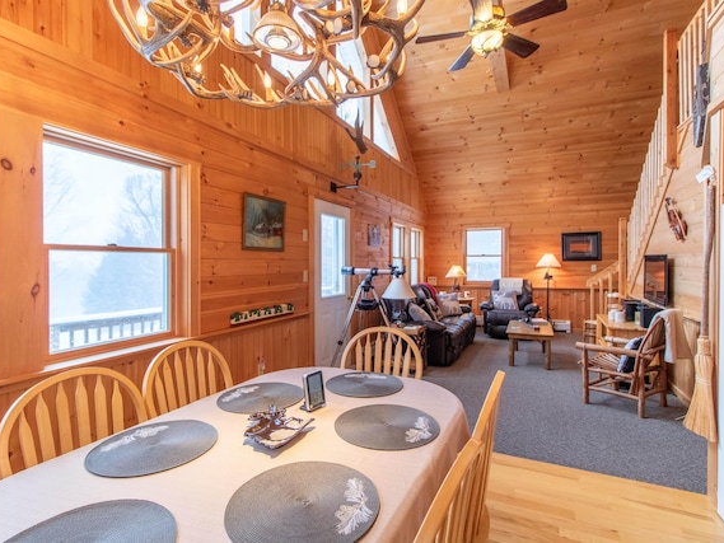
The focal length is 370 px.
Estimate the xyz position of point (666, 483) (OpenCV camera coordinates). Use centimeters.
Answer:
(177, 124, 221)

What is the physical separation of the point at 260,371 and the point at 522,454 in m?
2.09

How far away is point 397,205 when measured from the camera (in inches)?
253

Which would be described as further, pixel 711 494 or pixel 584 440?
pixel 584 440

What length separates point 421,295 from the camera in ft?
18.4

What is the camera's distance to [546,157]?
254 inches

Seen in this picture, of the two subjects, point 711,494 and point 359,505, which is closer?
point 359,505

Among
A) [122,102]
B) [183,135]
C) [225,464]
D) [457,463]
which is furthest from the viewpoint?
[183,135]

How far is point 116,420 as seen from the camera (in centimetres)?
145

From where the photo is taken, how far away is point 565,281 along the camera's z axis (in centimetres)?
713

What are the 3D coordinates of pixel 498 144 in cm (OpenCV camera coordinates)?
(232, -218, 643)

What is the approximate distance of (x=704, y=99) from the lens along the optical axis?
2228 millimetres

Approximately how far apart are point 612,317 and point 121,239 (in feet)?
16.3

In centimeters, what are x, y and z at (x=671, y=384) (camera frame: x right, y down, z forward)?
(309, 113, 380)

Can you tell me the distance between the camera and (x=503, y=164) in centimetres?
678

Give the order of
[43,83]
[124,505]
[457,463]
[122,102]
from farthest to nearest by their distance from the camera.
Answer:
[122,102]
[43,83]
[124,505]
[457,463]

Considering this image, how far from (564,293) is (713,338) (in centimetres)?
560

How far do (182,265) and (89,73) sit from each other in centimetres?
119

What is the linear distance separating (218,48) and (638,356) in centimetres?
411

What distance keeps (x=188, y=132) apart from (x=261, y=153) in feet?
2.52

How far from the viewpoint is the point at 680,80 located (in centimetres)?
355

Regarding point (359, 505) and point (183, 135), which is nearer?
point (359, 505)

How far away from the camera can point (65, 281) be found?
1945 millimetres
